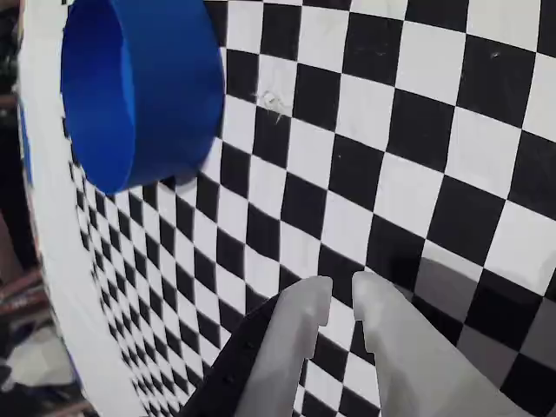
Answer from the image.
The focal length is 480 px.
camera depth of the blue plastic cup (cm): 15.7
